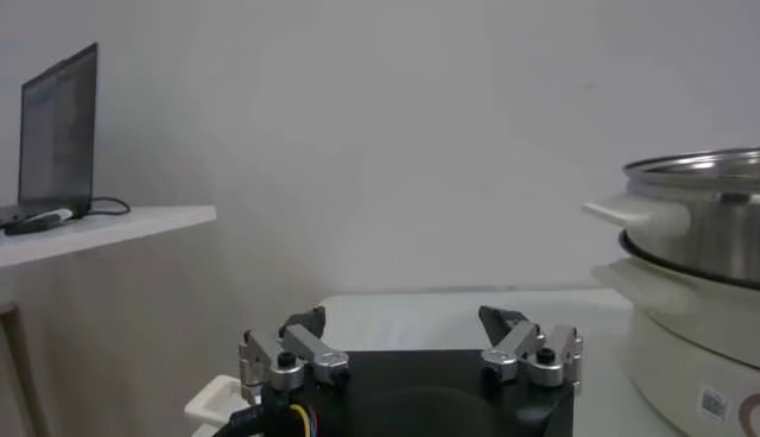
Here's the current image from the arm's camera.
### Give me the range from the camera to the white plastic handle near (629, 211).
About 0.293 metres from the camera.

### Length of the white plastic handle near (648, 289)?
0.083 metres end to end.

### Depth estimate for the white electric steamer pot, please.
About 0.269 metres.

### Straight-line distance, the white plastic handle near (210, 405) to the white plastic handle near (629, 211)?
About 0.342 metres apart.

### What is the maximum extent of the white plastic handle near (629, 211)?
Somewhere around 0.075 metres.

